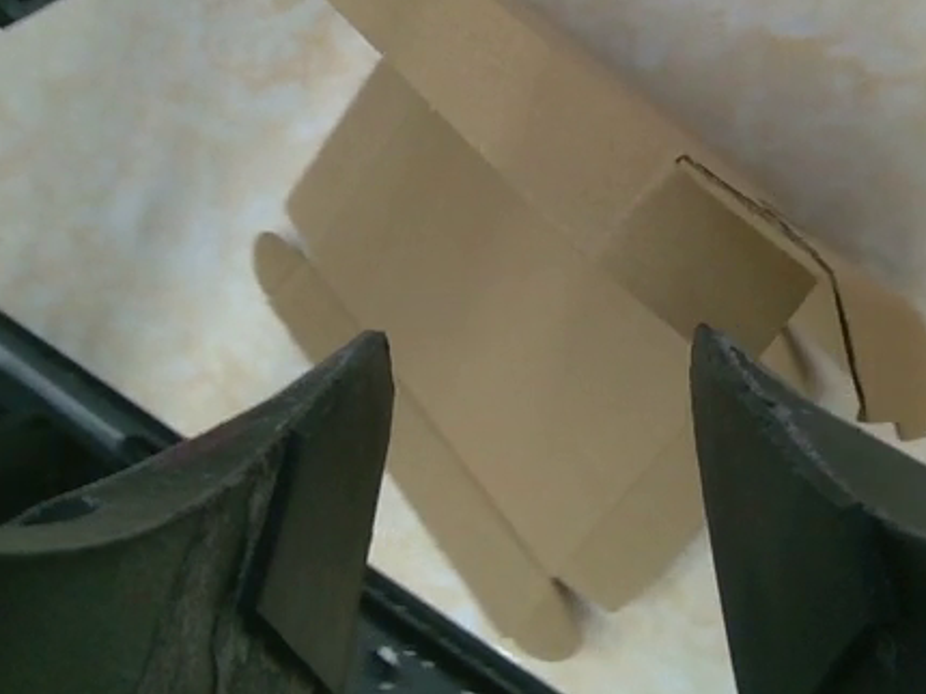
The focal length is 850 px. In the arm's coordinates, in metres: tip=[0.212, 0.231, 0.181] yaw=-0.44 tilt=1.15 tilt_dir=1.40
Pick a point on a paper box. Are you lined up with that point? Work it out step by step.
Paper box: at (504, 212)
Spot straight below the gripper: (797, 374)
Offset right in the picture ≈ -0.119 m
Offset up in the picture ≈ 0.069 m
Picture right, in the arm's axes = (cos(yaw), sin(yaw)) = (cos(-0.44), sin(-0.44)) = (0.905, -0.426)
Picture up, in the arm's axes = (-sin(yaw), cos(yaw)) = (0.426, 0.905)
Move = offset right · picture right + offset up · picture up = -0.119 · (0.905, -0.426) + 0.069 · (0.426, 0.905) = (-0.078, 0.113) m
Target = tip + move = (0.212, 0.231) + (-0.078, 0.113) = (0.134, 0.344) m
Distance to move = √((-0.078)² + 0.113²) = 0.137 m
Lined up (within 0.02 m)? 0.137 ≥ 0.02, so no
